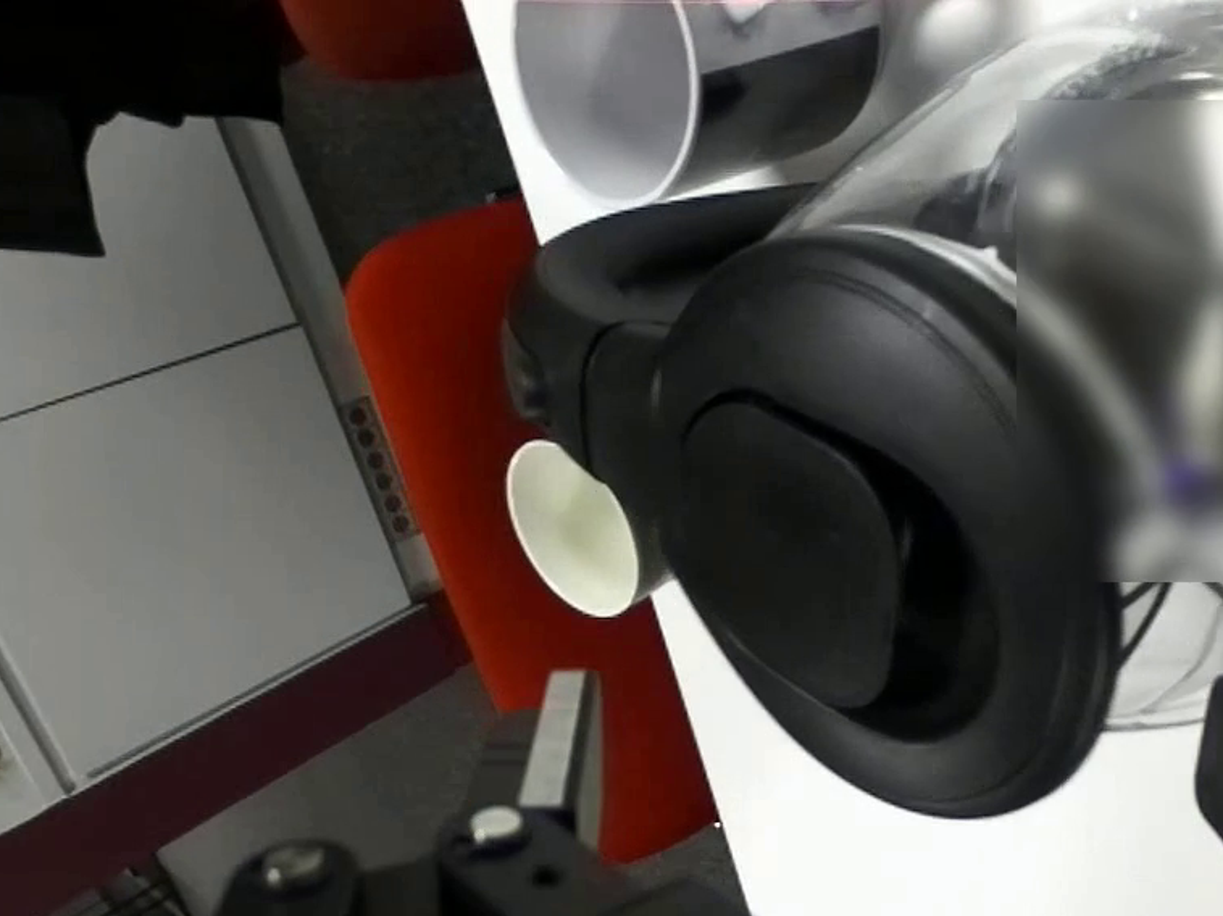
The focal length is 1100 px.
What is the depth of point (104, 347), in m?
1.85
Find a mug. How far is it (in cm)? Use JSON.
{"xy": [733, 110], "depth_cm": 35.1}
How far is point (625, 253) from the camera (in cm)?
28.3
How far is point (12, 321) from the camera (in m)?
1.75
